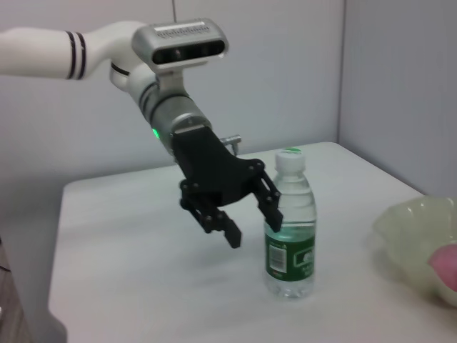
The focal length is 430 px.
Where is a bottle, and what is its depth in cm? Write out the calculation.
Position in the image: (289, 246)
Edge pixels: (290, 148), (290, 298)
Span in pixels = 298 − 148 = 150 px
Actual span ≈ 17.6 cm
Depth = focal length × actual span / span in pixels = 430 × 17.6 / 150 = 50.5 cm
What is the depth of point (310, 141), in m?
1.013
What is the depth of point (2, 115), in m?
0.796
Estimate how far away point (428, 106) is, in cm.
69.4
